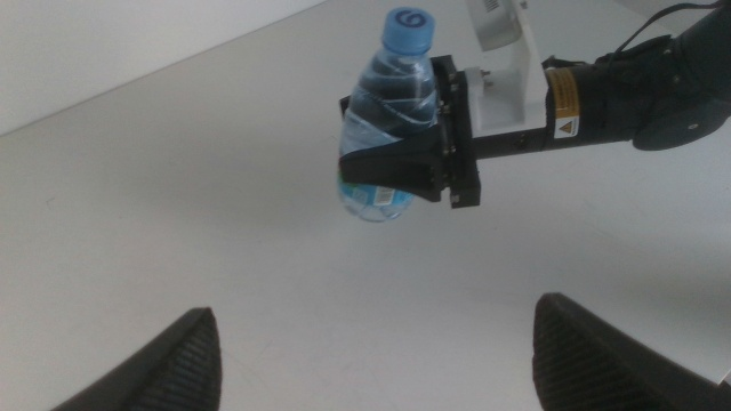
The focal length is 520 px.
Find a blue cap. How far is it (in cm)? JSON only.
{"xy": [409, 22], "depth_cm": 31.8}
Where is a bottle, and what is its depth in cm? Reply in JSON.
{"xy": [392, 107], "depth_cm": 33.2}
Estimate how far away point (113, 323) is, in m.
0.416
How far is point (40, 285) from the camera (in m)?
0.437
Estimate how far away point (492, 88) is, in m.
0.346
